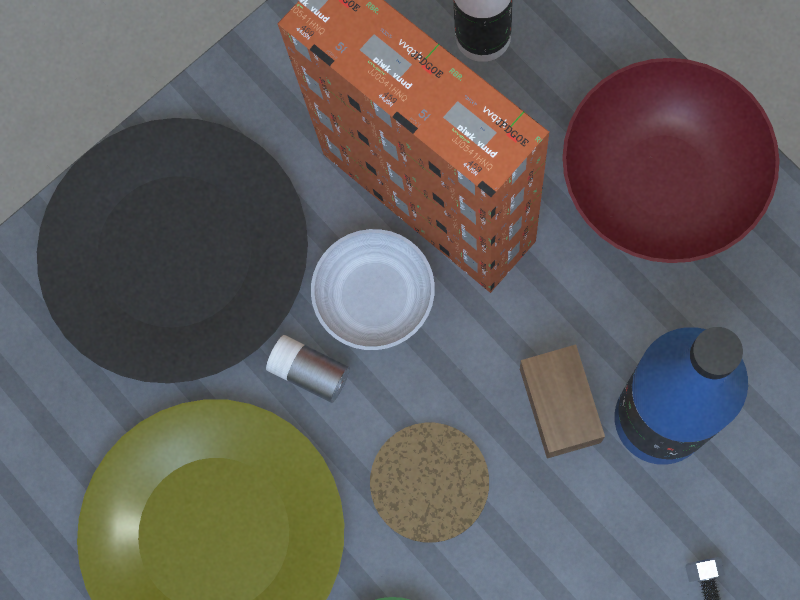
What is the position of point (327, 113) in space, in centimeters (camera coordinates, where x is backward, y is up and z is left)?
(-109.6, 14.1, 5.5)

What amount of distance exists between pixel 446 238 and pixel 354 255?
0.098 m

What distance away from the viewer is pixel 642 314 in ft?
3.945

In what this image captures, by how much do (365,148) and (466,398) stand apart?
0.763ft

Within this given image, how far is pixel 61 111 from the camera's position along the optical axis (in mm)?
2283

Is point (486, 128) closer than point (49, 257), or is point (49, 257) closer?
point (486, 128)

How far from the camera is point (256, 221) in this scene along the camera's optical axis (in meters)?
1.233

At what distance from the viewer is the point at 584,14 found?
1.263 meters

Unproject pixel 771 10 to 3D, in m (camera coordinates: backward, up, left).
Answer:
(-2.249, 0.448, -0.575)

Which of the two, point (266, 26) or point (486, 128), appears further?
point (266, 26)

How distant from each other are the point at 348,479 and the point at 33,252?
0.336 meters

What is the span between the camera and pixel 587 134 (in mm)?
1215

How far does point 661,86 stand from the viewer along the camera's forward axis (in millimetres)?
1219

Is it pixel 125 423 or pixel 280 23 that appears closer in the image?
pixel 280 23

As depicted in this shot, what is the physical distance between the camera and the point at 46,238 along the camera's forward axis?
4.047ft

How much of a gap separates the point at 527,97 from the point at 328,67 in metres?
0.320

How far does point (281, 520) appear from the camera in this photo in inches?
46.44

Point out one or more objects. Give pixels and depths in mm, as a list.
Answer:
- coaster [429,482]: 1179 mm
- plate [172,250]: 1235 mm
